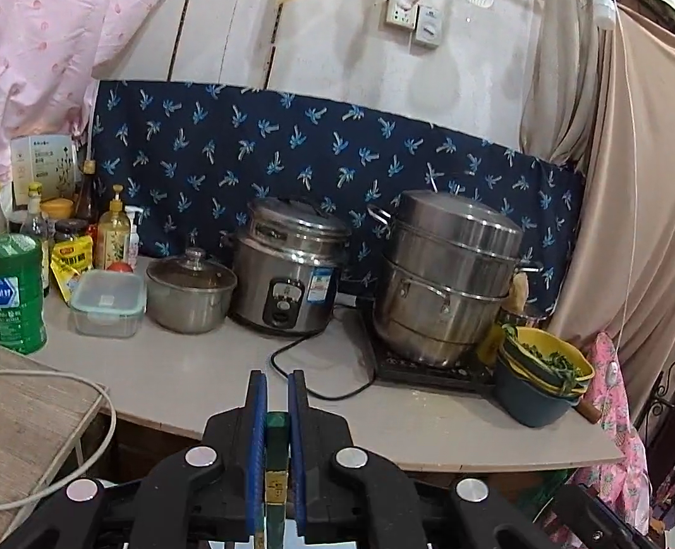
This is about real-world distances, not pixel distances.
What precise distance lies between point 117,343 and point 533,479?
0.990 metres

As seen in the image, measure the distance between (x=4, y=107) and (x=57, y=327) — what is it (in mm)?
483

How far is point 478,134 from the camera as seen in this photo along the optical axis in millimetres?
1097

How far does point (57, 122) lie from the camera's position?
74.2 centimetres

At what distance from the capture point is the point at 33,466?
293 mm

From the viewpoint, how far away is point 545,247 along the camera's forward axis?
100.3 cm

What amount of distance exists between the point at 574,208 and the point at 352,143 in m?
0.707

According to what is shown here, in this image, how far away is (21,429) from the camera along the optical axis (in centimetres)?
32.9

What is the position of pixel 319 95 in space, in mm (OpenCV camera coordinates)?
(-38, -503, 1016)

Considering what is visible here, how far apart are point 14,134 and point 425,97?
109.7 centimetres

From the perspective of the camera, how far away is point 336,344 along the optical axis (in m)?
0.858

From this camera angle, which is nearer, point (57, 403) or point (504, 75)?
point (57, 403)

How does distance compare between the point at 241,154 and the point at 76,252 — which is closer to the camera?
the point at 76,252

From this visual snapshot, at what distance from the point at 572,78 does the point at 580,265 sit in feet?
1.836

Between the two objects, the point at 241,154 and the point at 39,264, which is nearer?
the point at 39,264

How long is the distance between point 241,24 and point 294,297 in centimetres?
79.5

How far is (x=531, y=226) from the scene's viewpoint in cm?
102.5

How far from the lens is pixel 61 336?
57.1cm

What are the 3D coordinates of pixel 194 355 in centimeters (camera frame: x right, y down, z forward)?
(-25.8, 14.8, 66.5)

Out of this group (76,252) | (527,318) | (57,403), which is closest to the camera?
(57,403)

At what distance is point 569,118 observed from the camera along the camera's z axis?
96.5cm

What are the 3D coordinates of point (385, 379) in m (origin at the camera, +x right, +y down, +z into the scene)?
(0.101, 0.209, 0.758)

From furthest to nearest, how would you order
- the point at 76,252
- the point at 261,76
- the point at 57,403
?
the point at 261,76, the point at 76,252, the point at 57,403
